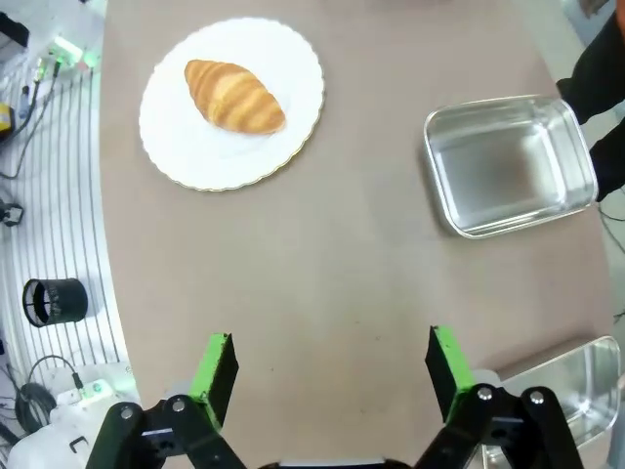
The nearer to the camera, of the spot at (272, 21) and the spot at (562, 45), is the spot at (272, 21).
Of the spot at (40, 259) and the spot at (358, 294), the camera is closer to the spot at (358, 294).
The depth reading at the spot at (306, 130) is 35.2 cm.
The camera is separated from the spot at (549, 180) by 33.4 cm.
